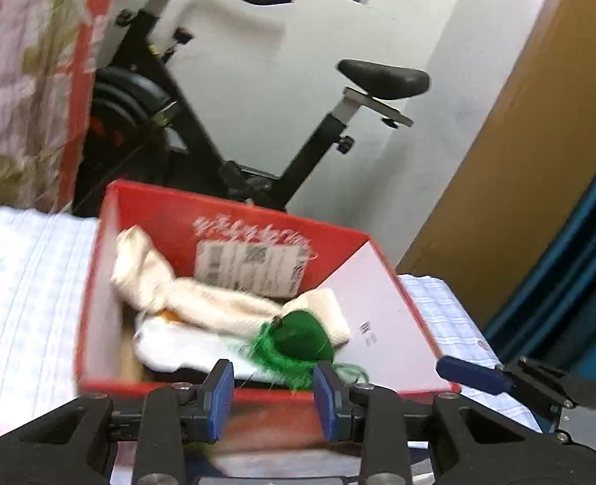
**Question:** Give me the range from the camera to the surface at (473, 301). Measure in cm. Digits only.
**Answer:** 91.2

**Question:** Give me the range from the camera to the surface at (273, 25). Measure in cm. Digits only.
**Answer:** 112.7

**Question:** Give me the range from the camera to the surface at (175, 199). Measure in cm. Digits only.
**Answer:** 37.5

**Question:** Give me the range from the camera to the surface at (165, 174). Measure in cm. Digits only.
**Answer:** 109.7

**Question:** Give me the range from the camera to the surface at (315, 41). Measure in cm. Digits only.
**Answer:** 115.8

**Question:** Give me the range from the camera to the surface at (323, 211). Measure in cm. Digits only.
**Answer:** 146.9

